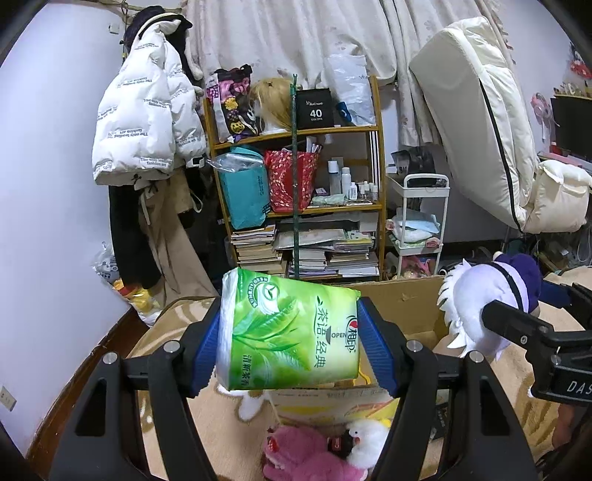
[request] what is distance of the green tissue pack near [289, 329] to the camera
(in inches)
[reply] around 3.7 inches
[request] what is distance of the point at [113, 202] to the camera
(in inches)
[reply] around 27.4 inches
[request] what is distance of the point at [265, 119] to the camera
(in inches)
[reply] around 34.0 inches
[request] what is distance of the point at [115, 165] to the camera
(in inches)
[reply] around 18.7 inches
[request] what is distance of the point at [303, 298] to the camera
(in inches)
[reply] around 4.0 inches
